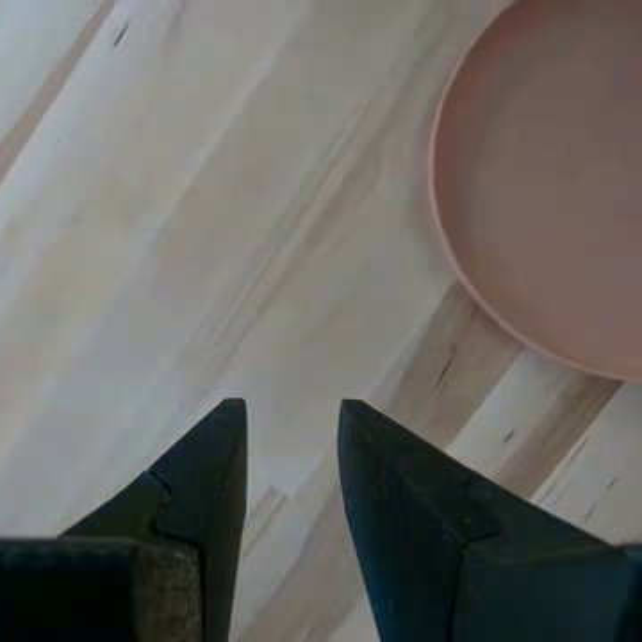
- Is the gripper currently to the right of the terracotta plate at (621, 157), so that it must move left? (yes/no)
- No.
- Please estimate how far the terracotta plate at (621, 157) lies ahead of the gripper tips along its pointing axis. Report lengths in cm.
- Around 17.8 cm.
